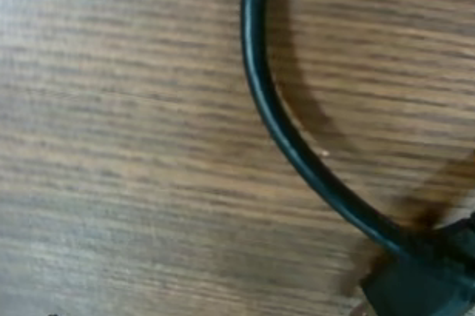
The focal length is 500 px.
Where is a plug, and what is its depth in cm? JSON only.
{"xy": [410, 304], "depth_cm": 11.7}
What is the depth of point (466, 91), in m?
0.113
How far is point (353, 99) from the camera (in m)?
0.115
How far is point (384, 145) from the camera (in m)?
0.119
